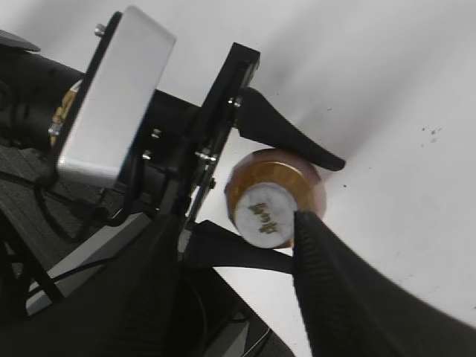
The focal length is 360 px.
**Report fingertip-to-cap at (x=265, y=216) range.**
5.2 cm

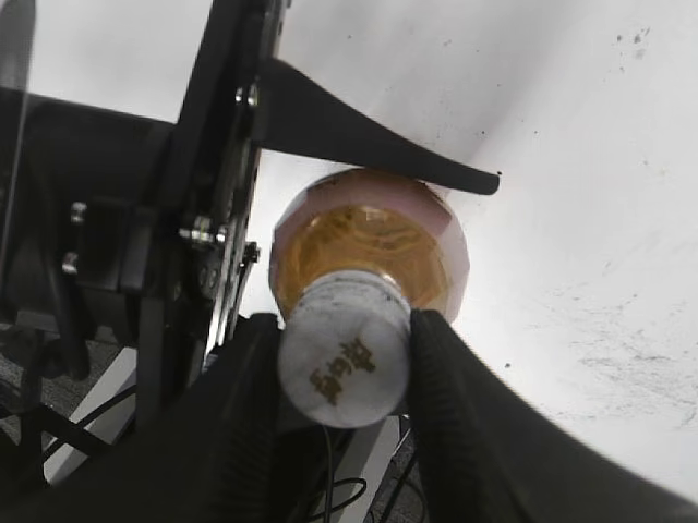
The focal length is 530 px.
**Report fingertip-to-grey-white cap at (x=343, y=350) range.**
1.1 cm

